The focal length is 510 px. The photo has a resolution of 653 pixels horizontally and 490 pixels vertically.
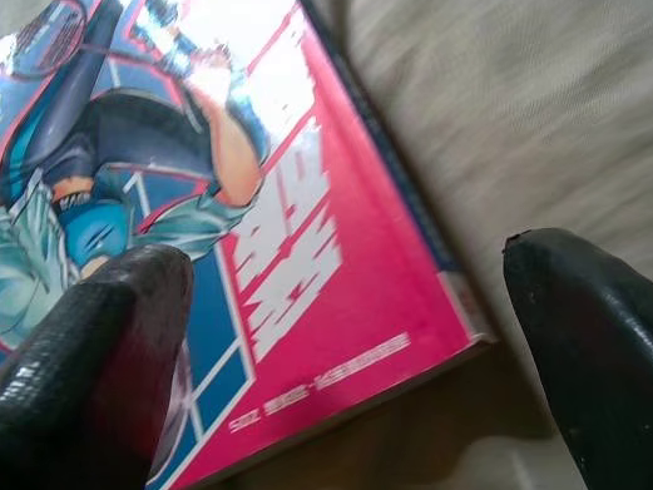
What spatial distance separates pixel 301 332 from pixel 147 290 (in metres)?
0.047

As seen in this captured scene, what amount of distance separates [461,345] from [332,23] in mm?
104

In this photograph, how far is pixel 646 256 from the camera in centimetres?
9.3

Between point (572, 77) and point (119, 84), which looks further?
point (119, 84)

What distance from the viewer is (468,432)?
102mm

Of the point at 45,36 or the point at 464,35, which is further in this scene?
the point at 45,36

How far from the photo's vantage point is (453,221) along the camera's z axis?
0.114 metres

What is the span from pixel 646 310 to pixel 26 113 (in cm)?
22.0

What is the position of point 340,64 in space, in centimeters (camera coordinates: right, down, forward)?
(0.4, -4.9, 13.6)

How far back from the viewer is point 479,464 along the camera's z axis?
9.9cm

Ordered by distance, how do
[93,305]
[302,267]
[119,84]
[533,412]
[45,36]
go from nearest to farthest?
1. [93,305]
2. [533,412]
3. [302,267]
4. [119,84]
5. [45,36]

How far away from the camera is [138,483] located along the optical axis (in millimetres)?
73

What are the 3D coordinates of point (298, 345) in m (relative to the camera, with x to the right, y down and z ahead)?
(-0.006, 0.023, 0.114)

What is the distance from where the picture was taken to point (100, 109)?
0.591ft

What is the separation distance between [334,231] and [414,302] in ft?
0.090

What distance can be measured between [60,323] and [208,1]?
141 millimetres

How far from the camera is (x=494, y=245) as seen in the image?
0.107 metres

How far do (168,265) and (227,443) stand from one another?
0.167ft

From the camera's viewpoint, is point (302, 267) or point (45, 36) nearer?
point (302, 267)

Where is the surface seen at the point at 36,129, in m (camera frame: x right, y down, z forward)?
(-0.110, -0.044, 0.195)

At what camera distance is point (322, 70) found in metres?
0.135

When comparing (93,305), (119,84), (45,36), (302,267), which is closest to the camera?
(93,305)

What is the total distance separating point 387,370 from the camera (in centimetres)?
10.1
